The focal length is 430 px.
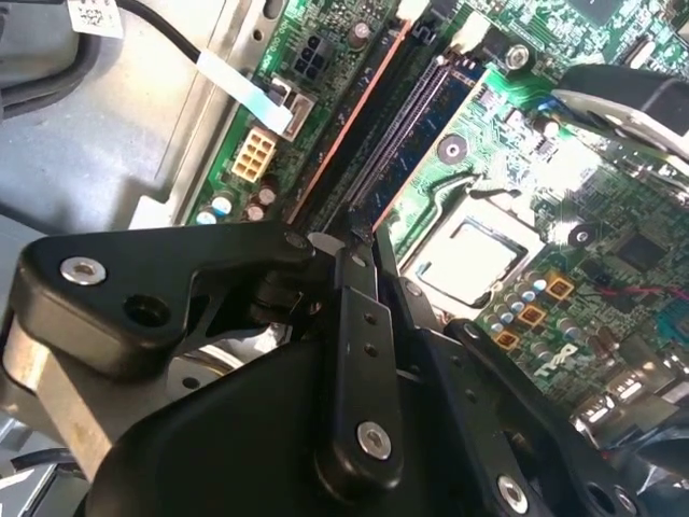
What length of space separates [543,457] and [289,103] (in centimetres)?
13.2

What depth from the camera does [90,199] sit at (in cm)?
19.8

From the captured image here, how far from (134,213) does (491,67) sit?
0.167 m

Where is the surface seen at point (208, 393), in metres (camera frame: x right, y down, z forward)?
(-0.021, 0.021, 0.066)

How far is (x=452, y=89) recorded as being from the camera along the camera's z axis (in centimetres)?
14.9

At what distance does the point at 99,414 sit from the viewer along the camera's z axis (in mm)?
61

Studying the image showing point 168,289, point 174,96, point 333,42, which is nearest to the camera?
point 168,289

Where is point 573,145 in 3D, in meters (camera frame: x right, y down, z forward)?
(0.093, -0.045, 0.171)

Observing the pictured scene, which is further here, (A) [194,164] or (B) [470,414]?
(A) [194,164]

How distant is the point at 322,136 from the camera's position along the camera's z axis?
162 millimetres

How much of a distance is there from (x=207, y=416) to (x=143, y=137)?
6.23 inches

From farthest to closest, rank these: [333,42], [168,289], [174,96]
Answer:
1. [174,96]
2. [333,42]
3. [168,289]

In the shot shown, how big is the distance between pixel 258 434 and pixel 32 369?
0.128ft

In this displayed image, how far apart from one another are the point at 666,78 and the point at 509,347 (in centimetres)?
14.7

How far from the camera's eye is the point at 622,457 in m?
0.189

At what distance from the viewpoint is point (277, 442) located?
2.50 inches

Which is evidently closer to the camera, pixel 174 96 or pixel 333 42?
pixel 333 42

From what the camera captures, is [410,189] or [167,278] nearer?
[167,278]

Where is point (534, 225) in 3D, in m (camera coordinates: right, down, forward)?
(0.085, -0.014, 0.188)

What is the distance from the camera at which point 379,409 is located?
70 mm

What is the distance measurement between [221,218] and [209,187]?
1.3 centimetres

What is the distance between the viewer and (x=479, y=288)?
0.199m

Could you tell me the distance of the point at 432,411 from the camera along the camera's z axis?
0.081 meters
